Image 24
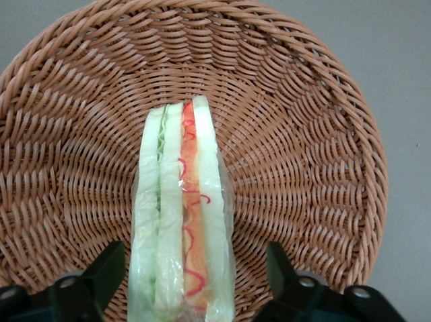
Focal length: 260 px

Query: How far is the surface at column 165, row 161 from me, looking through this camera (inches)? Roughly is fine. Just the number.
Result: 6
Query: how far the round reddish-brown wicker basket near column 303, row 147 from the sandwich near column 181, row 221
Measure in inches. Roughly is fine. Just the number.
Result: 5
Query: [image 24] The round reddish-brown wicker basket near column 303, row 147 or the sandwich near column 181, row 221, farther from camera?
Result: round reddish-brown wicker basket
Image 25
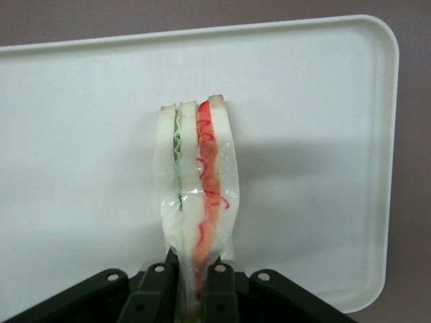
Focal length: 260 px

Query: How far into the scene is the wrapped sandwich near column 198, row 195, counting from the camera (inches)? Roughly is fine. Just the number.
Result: 5
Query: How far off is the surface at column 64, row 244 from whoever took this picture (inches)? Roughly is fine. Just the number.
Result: 9
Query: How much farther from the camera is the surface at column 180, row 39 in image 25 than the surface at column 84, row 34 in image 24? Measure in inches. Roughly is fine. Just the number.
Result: 1
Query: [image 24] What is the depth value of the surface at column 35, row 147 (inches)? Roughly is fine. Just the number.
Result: 8
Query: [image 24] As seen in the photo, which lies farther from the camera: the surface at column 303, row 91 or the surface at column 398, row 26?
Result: surface at column 398, row 26
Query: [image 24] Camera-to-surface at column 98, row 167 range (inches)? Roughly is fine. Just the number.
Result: 9
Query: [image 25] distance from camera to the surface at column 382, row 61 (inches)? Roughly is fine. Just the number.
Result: 8
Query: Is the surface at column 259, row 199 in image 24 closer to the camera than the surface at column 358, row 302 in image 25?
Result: yes
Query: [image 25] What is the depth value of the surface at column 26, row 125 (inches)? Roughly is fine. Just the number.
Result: 8
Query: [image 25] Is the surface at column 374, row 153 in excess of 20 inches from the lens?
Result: no
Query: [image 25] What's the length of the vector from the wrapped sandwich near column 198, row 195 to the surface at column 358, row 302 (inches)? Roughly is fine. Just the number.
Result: 9
